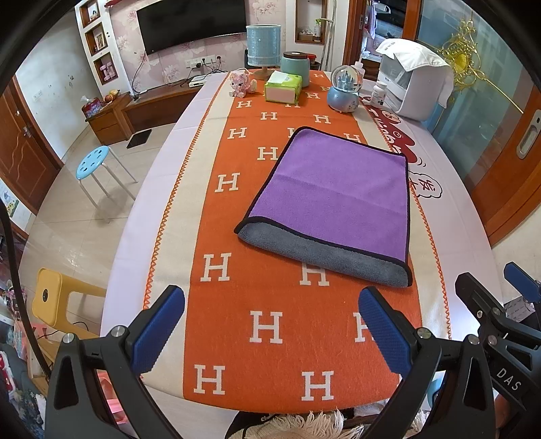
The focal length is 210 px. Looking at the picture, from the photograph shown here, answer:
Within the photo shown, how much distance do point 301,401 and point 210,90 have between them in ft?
3.105

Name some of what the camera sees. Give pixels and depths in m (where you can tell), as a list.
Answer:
- green tissue box (283, 88): 0.529 m
- worktop (456, 209)
- teal jar (296, 69): 0.569 m
- light blue cylinder (264, 47)

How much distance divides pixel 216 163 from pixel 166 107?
1.939 m

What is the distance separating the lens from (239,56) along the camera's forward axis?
1.595 m

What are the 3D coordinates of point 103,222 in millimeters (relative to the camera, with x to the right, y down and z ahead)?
(-1322, -50, 1281)

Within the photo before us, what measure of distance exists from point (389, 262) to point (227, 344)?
27.3 cm

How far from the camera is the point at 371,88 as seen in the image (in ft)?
2.279

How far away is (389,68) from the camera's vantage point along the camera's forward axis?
51.1 cm

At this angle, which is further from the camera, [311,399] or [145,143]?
[145,143]

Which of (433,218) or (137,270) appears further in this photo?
(433,218)

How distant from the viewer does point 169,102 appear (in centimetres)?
166.1

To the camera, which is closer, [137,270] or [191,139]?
[137,270]

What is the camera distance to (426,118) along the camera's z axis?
537 millimetres

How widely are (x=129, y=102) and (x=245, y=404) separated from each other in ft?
9.013

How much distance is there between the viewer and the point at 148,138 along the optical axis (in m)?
1.776

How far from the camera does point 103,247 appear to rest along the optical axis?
1173 millimetres

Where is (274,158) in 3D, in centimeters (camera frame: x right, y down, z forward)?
(1.1, -15.2, 43.5)

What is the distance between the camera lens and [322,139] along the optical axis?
0.458 metres
